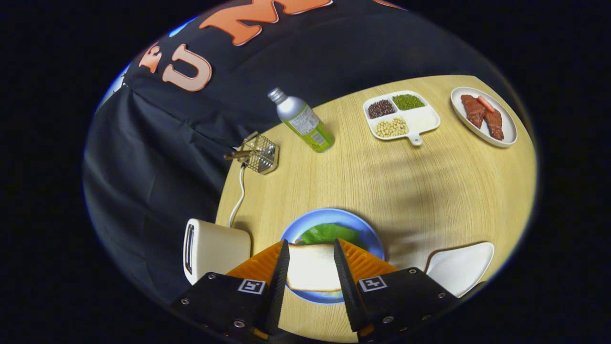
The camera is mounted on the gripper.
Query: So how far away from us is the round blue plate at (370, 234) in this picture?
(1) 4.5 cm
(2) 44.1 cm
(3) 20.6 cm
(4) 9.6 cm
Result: (3)
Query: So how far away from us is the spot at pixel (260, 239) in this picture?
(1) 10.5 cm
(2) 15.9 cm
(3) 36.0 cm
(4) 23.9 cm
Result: (3)
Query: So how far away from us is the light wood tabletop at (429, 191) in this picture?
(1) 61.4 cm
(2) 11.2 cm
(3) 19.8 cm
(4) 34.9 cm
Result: (3)
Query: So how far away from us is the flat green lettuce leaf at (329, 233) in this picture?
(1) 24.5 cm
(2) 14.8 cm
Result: (1)
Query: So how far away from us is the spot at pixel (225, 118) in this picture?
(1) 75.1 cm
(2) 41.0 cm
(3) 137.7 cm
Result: (1)
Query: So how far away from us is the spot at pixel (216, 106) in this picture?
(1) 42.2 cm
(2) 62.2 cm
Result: (2)
